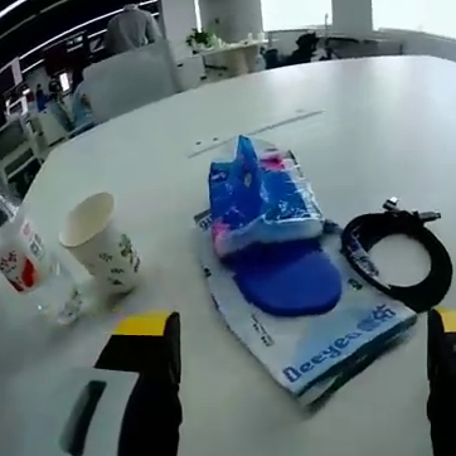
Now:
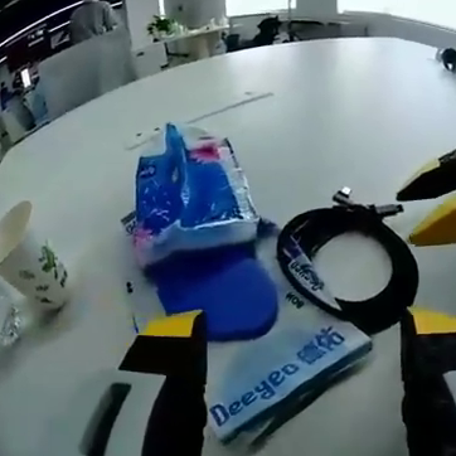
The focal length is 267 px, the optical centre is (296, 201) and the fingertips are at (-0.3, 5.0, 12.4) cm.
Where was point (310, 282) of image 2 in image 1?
[368, 270]
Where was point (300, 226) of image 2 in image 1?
[357, 226]
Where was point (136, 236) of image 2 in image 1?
[215, 229]
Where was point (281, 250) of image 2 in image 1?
[344, 244]
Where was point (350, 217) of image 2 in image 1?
[397, 221]
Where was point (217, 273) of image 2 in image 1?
[288, 262]
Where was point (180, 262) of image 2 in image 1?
[257, 252]
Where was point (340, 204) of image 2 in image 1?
[389, 210]
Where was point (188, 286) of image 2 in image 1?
[262, 272]
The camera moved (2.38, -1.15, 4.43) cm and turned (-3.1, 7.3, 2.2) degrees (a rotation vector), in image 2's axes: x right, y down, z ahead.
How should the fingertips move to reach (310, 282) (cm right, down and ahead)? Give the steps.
Same point in image 1: (368, 270)
Lens distortion: small
With the camera's turn undone = (368, 270) rotated by (3.1, -7.3, -2.2) degrees = (334, 251)
Parallax in y = 251 - 282 = -31 px
Pixels from centre = 251 - 201 = 50 px
Depth = (focal length * move down - pixels from centre * move ahead) / parallax = (267 * (-1.15) - 50 * 4.43) / (-31) = (-307.05 - 221.5) / (-31) = -528.55 / (-31) = 17.0 cm
Right of the camera ≈ 1.0 cm
Down from the camera ≈ 5.4 cm
Offset = (right, down, depth) - fingertips = (1.0, 5.4, 17.0) - (-0.3, 5.0, 12.4) = (1.3, 0.4, 4.6) cm
Between the fingers? no
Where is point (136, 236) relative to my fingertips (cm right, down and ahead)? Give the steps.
Same point in image 1: (215, 229)
Lens distortion: too large to triangulate
Estimated depth ≈ 18.2 cm
Right of the camera ≈ -12.6 cm
Down from the camera ≈ 2.7 cm
Offset = (right, down, depth) - fingertips = (-12.6, 2.7, 18.2) - (-0.3, 5.0, 12.4) = (-12.3, -2.3, 5.8) cm
Between the fingers? no
